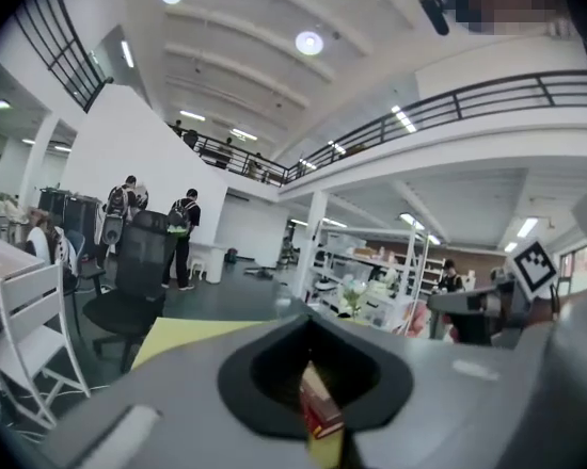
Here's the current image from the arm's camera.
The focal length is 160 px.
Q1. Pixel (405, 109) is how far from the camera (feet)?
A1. 6.3 feet

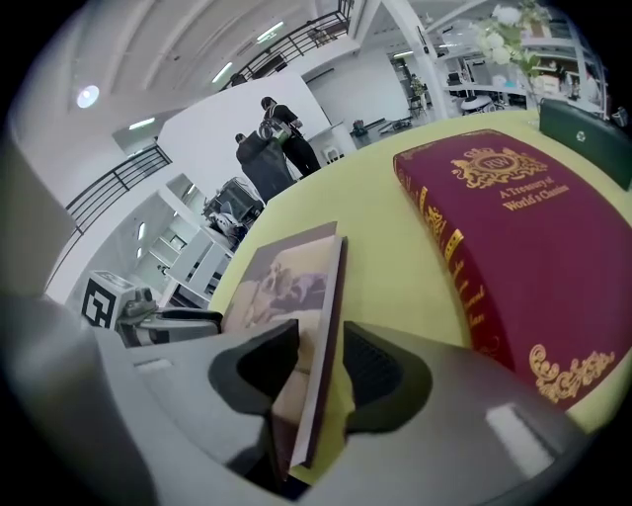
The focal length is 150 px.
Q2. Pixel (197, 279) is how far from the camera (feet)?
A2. 2.3 feet

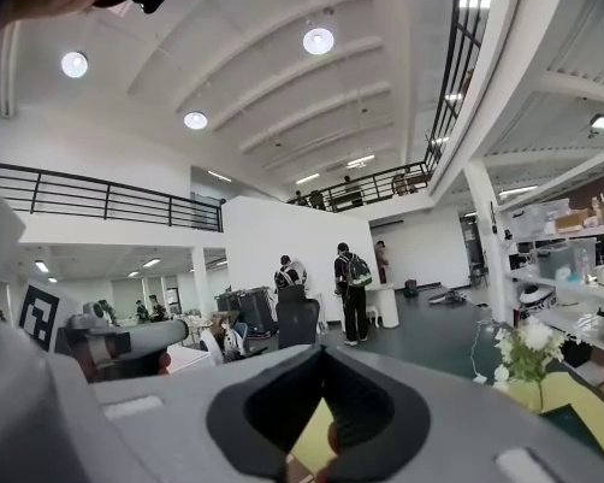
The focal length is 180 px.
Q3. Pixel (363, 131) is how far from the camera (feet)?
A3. 20.2 feet

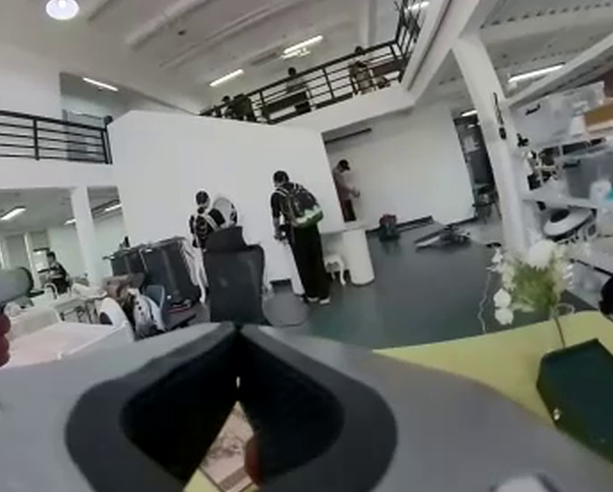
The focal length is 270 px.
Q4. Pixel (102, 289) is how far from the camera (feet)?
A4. 11.1 feet

